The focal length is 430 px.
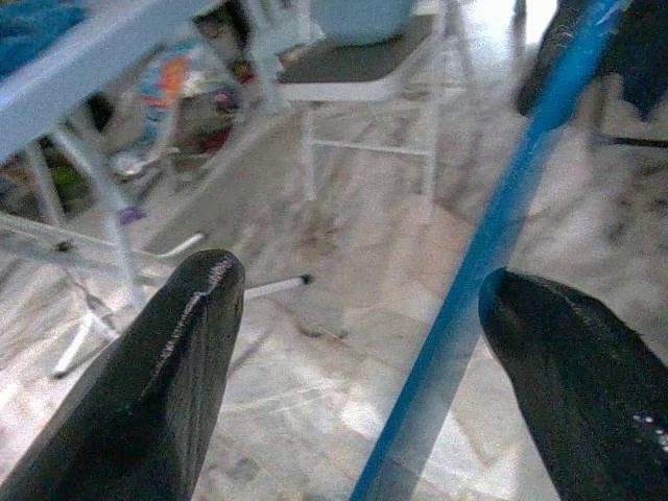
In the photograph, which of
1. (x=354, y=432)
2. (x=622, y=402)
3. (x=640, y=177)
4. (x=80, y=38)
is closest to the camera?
(x=622, y=402)

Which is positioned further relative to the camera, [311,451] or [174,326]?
[311,451]

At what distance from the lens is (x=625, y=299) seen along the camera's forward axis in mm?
811

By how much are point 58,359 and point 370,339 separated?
3.091 ft

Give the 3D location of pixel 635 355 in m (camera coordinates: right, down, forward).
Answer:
(0.044, 0.016, 0.062)

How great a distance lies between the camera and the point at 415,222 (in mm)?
1112

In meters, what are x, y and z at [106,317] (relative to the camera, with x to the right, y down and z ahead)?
(-0.648, 0.195, 1.181)

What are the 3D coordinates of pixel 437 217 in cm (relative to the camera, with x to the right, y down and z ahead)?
(26.2, -8.0, 109.8)

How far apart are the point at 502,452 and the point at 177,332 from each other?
79.3 centimetres

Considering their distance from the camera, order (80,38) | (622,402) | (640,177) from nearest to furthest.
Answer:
(622,402)
(80,38)
(640,177)

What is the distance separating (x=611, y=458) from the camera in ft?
0.200

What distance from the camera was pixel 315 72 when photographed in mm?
987

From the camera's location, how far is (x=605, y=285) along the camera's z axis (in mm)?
839

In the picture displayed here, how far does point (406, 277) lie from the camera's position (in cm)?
100.7

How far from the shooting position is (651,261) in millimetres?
841

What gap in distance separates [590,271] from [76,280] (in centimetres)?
112.9

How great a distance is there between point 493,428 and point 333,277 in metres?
0.507

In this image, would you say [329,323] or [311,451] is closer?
[311,451]

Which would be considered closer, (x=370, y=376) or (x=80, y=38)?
(x=80, y=38)

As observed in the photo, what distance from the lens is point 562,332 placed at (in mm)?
73

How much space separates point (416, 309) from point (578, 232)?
1.317 ft

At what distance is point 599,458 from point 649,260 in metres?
0.979

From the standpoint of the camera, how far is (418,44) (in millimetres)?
906
